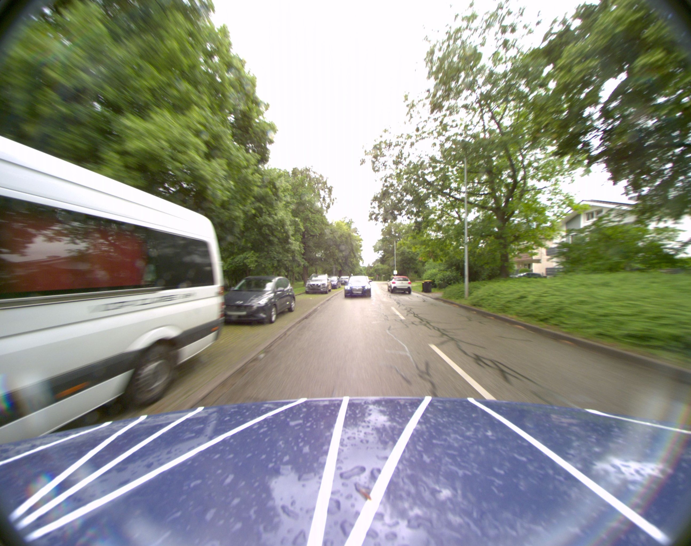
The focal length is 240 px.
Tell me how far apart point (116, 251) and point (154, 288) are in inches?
20.6

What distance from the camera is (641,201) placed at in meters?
9.97

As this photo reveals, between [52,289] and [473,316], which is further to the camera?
[473,316]

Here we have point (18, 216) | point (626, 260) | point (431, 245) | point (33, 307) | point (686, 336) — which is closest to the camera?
point (18, 216)

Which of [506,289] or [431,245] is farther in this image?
[431,245]

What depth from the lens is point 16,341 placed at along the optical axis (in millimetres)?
1705

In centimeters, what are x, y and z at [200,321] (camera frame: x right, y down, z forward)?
(-226, 70, 375)

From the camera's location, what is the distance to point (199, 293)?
371cm

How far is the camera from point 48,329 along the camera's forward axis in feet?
6.19

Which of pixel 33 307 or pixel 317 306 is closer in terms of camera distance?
pixel 33 307

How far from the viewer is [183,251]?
3472 millimetres

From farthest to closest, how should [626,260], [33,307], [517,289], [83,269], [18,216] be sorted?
[626,260] → [517,289] → [83,269] → [33,307] → [18,216]

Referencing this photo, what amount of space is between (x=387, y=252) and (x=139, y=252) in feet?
221

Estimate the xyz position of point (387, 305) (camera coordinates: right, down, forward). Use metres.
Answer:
(2.15, 1.58, 12.87)

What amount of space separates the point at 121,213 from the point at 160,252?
0.59 metres

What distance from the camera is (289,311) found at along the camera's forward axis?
9691mm

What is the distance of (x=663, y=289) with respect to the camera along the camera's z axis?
6.40m

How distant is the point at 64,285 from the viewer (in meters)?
2.12

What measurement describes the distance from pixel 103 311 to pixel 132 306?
306mm

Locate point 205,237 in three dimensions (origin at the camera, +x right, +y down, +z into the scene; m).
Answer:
(-2.44, -0.66, 4.17)

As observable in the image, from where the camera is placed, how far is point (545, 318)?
23.5 ft

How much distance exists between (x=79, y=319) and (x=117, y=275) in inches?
25.2

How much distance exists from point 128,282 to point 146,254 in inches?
14.8
